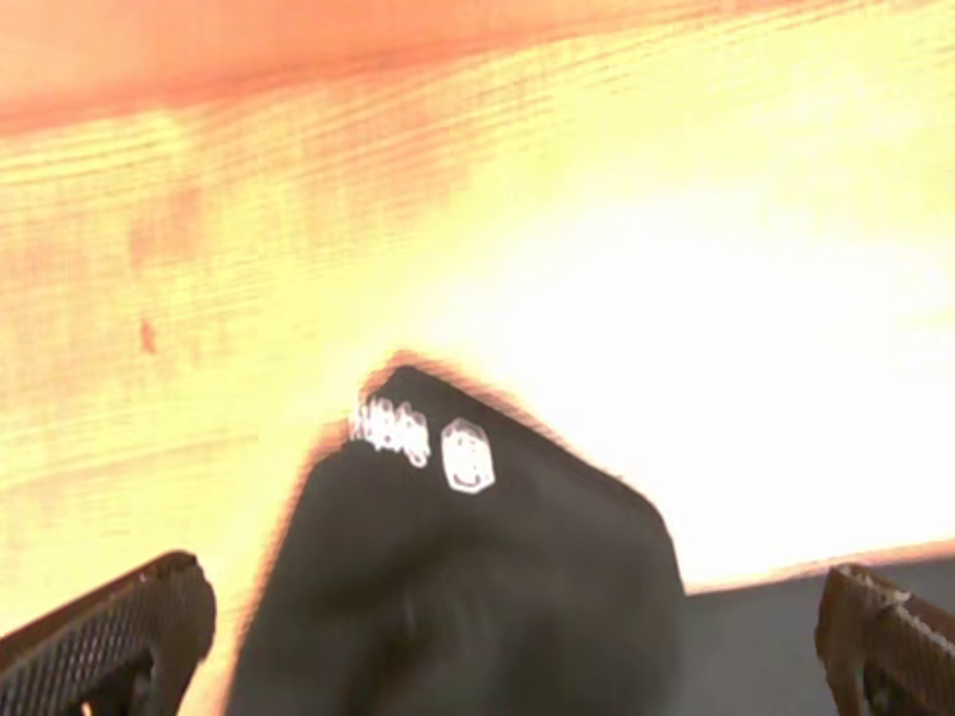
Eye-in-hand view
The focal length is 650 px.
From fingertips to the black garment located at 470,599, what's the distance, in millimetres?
I'd put it at 175 millimetres.
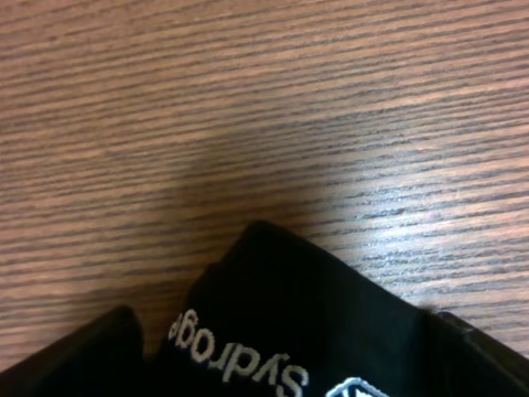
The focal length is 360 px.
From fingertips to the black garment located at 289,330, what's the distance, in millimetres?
I'd put it at 16 millimetres.
